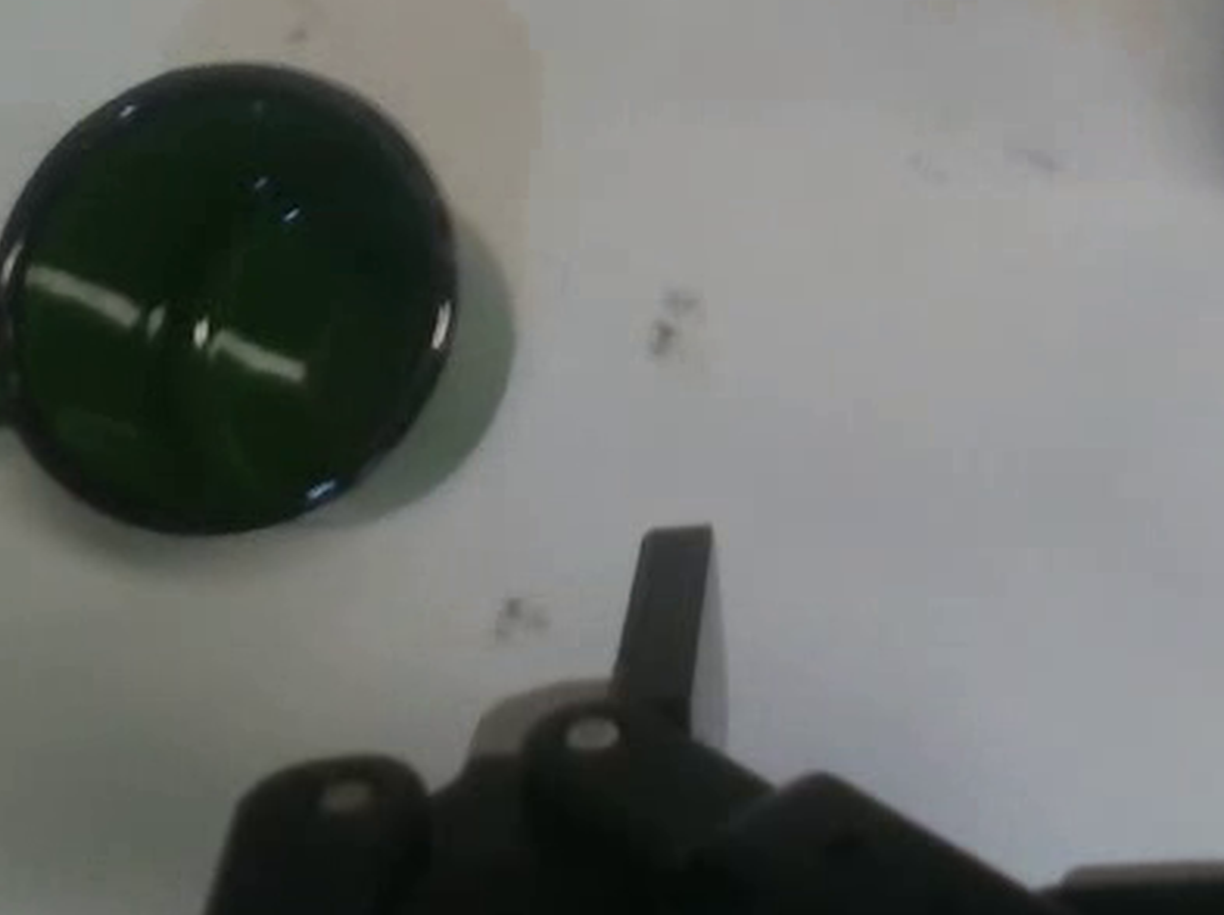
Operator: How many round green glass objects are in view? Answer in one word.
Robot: One
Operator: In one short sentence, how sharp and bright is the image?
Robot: The image is slightly blurry and rather dim.
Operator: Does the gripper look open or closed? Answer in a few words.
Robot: It looks closed.
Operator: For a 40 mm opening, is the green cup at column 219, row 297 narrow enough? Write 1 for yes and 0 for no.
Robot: 0
